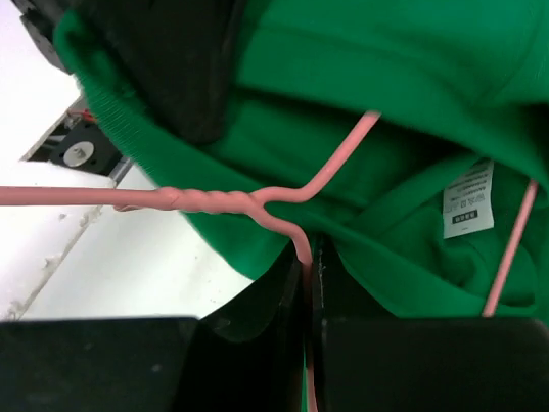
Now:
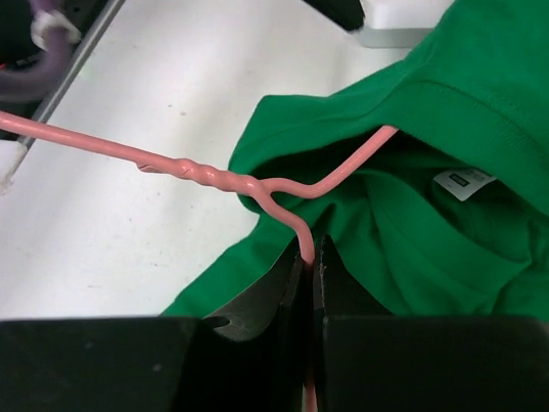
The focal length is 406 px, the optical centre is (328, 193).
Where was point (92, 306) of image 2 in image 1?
hidden
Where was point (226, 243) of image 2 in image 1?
hidden
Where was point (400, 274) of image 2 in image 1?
hidden
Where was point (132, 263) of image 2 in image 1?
[195, 297]
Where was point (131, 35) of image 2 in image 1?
hidden
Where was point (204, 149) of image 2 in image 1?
hidden
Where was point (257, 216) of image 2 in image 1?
hidden
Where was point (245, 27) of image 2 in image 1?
hidden
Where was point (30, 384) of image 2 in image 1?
on the gripper
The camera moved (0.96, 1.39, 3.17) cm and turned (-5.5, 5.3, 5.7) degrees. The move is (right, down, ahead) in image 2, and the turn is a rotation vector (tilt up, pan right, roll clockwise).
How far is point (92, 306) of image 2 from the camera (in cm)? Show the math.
In image 1: hidden, so can't triangulate
Estimated depth ≈ 25.4 cm
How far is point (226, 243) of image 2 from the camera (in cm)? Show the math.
In image 1: hidden, so can't triangulate
Estimated depth ≈ 26.4 cm
